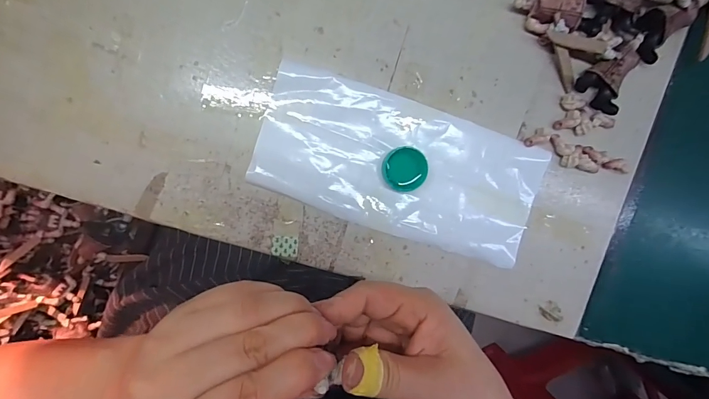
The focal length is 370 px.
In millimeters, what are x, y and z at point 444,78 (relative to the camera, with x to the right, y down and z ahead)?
(67, -91, 279)

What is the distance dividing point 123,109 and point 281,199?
0.12m

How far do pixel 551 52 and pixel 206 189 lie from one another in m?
0.27

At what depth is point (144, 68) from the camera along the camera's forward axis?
0.26 metres

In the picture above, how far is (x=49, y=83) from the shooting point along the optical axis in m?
0.25

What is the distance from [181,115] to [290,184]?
0.09 m

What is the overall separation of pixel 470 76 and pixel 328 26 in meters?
0.11

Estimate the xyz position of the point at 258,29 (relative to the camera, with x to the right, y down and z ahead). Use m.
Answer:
(-0.067, -0.118, 0.261)

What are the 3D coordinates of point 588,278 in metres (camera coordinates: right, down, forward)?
(0.191, 0.065, 0.307)

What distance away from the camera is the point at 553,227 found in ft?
0.98

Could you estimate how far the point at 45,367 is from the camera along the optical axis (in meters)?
0.21

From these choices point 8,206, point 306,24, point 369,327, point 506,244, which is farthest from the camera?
point 8,206

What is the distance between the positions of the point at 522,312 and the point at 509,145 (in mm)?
134

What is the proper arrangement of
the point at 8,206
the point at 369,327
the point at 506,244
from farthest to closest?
the point at 8,206, the point at 506,244, the point at 369,327

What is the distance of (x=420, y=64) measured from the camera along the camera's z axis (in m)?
0.28

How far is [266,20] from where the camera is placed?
0.854 feet

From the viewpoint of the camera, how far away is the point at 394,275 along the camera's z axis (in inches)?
11.38

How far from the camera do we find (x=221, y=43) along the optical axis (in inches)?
10.23

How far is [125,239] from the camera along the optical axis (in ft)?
1.50

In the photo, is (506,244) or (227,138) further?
(506,244)

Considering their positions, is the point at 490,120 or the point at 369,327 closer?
the point at 369,327

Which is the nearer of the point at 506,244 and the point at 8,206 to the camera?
the point at 506,244

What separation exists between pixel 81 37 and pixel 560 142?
0.35 m
